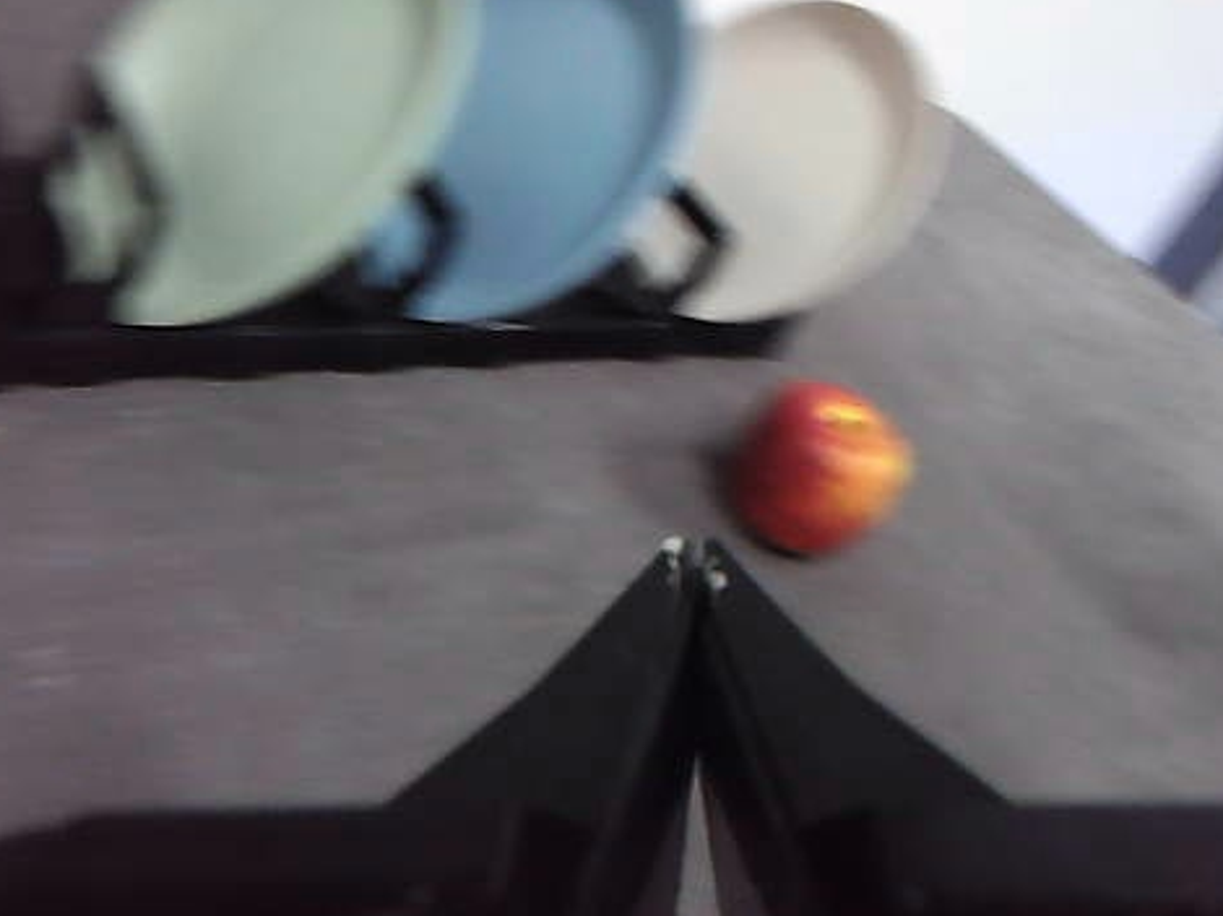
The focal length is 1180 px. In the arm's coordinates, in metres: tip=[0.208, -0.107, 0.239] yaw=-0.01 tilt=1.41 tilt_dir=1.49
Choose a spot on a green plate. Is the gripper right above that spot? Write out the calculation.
Green plate: at (284, 92)
Spot straight below the gripper: below the picture
Gap right in the picture ≈ -0.130 m
Gap up in the picture ≈ 0.384 m
Picture right, in the arm's axes = (cos(yaw), sin(yaw)) = (cos(-0.01), sin(-0.01)) = (1.000, -0.010)
Picture up, in the arm's axes = (-sin(yaw), cos(yaw)) = (0.010, 1.000)
Move = gap right × picture right + gap up × picture up = -0.130 × (1.000, -0.010) + 0.384 × (0.010, 1.000) = (-0.126, 0.385) m
New position = tip + move = (0.208, -0.107) + (-0.126, 0.385) = (0.082, 0.278) m
Distance to move = √((-0.126)² + 0.385²) = 0.405 m
Lined up (within 0.02 m)? 0.405 ≥ 0.02, so no
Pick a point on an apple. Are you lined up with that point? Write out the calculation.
Apple: at (823, 467)
Spot straight below the gripper: below the picture
Gap right in the picture ≈ 0.136 m
Gap up in the picture ≈ 0.310 m
Picture right, in the arm's axes = (cos(yaw), sin(yaw)) = (cos(-0.01), sin(-0.01)) = (1.000, -0.010)
Picture up, in the arm's axes = (-sin(yaw), cos(yaw)) = (0.010, 1.000)
Move = gap right × picture right + gap up × picture up = 0.136 × (1.000, -0.010) + 0.310 × (0.010, 1.000) = (0.139, 0.309) m
New position = tip + move = (0.208, -0.107) + (0.139, 0.309) = (0.347, 0.202) m
Distance to move = √(0.139² + 0.309²) = 0.339 m
Lined up (within 0.02 m)? 0.339 ≥ 0.02, so no
